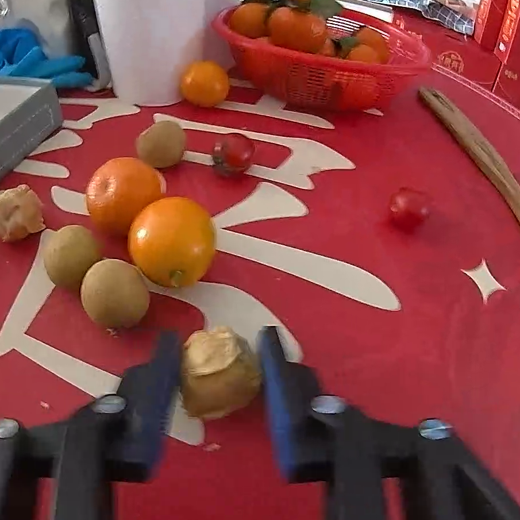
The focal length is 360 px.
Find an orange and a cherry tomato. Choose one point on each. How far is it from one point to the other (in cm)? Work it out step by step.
Orange: pixel (172, 238), depth: about 12.5 cm
Cherry tomato: pixel (408, 207), depth: about 15.3 cm
Offset across the image: about 10.9 cm
Depth offset = 15.3 - 12.5 = 2.8 cm
Total distance = sqrt(offset across the image^2 + depth offset^2) = sqrt(10.9^2 + 2.8^2) = 11.3 cm
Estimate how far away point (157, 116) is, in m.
0.230
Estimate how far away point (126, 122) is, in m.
0.226
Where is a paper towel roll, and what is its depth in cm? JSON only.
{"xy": [156, 10], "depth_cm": 18.7}
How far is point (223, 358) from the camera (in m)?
0.102
